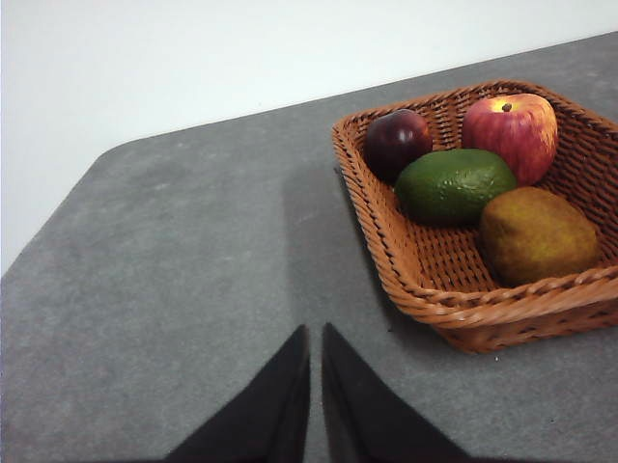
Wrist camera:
Input: Is pulling the dark plum located at (395, 139) to the right in the photo a way to move it away from the red apple located at (511, 131)?
Output: No.
Input: If this photo were placed immediately to the left of another photo, would the yellow-brown fruit located at (536, 232) be closer to the join than to this photo's outer edge?
Output: Yes.
Input: If this photo were printed on thin paper and viewed from the back against a light, which side would the yellow-brown fruit located at (536, 232) be on, right or left?
Output: Left.
Input: To get the yellow-brown fruit located at (536, 232) sharp after focusing on the dark plum located at (395, 139), would the focus have to move farther out?
Output: No.
